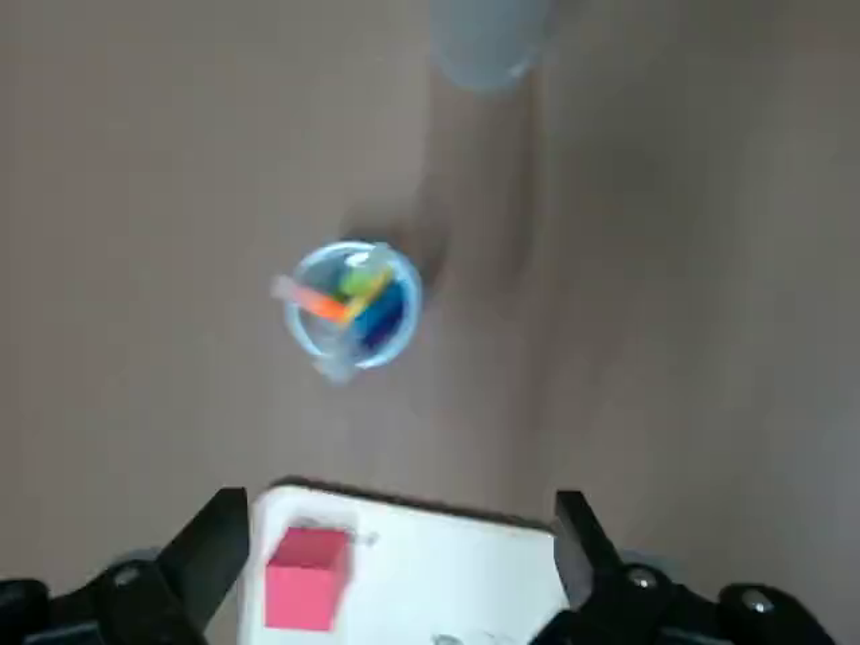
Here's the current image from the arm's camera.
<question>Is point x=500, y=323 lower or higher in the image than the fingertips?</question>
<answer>higher</answer>
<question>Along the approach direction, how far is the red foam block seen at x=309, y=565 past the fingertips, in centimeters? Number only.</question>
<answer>26.4</answer>
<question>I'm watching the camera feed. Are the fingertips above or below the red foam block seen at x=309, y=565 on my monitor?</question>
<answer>above</answer>
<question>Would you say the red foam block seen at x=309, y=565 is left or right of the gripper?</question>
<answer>left</answer>
